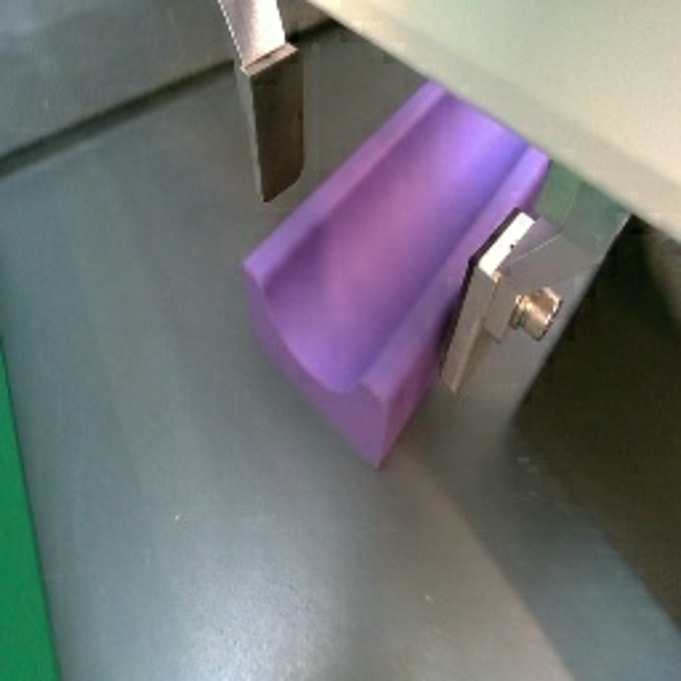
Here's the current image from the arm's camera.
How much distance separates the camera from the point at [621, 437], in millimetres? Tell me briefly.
About 144 millimeters from the camera.
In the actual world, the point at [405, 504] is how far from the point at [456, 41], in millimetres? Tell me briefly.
About 100 millimeters apart.
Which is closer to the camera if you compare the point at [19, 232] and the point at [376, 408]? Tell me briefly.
The point at [376, 408], I think.
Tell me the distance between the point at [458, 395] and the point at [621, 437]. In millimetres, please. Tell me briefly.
Straight line: 56 millimeters.
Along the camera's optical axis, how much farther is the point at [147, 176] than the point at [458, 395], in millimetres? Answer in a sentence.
The point at [147, 176] sits 52 millimeters further back.
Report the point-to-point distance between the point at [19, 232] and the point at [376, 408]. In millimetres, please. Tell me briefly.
Close to 176 millimeters.
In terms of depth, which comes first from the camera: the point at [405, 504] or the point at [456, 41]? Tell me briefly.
The point at [456, 41], by the look of it.
